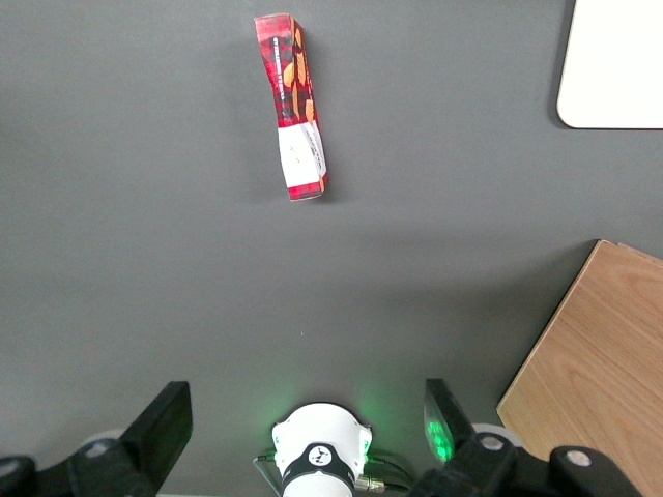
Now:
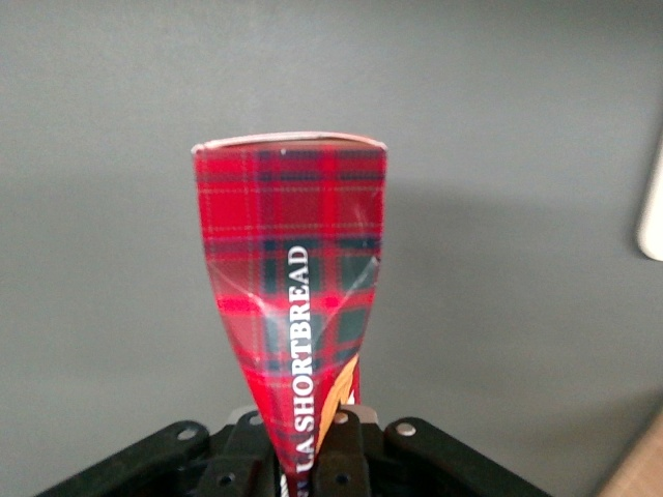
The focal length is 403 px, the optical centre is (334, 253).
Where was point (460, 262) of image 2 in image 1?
[414, 135]
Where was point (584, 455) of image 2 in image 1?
[523, 307]
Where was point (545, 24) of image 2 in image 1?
out of view
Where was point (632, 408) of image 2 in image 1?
[559, 264]
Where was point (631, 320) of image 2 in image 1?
[554, 184]
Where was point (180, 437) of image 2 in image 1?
on the gripper
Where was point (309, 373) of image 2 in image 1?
moved
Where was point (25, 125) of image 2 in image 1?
[72, 24]
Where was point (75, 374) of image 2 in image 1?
[110, 240]
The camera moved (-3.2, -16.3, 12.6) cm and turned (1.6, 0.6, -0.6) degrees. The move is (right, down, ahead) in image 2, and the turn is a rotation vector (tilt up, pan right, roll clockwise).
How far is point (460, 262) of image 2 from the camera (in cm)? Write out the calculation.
Match in image 1: (414, 135)
Lens distortion: small
Corrected for the turn = (414, 135) rotated by (-1.6, -0.6, 0.6) degrees = (410, 148)
Shift in y = 148 - 262 = -114 px
Pixels from centre = 148 - 253 = -105 px
Depth = (focal length * move down - pixels from centre * move ahead) / shift = (403 * (-16.3) - (-105) * 12.6) / (-114) = (-6568.9 - (-1323)) / (-114) = -5245.9 / (-114) = 46.0 cm
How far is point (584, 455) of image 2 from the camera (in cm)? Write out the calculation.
Match in image 1: (523, 307)
Lens distortion: small
Corrected for the turn = (523, 307) rotated by (-1.6, -0.6, 0.6) degrees = (518, 320)
Shift in y = 320 - 455 = -135 px
Pixels from centre = 320 - 253 = 67 px
Depth = (focal length * move down - pixels from centre * move ahead) / shift = (403 * (-16.3) - 67 * 12.6) / (-135) = (-6568.9 - 844.2) / (-135) = -7413.1 / (-135) = 54.9 cm
